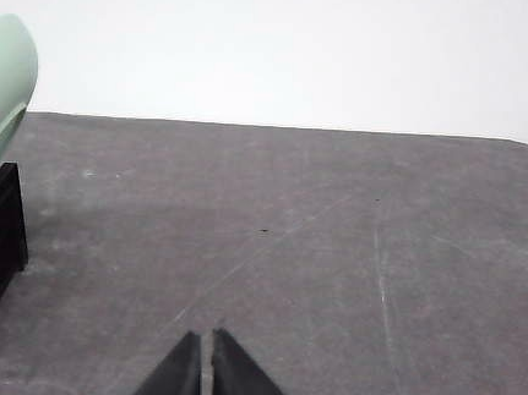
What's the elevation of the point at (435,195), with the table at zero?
about 0 millimetres
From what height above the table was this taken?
about 224 millimetres
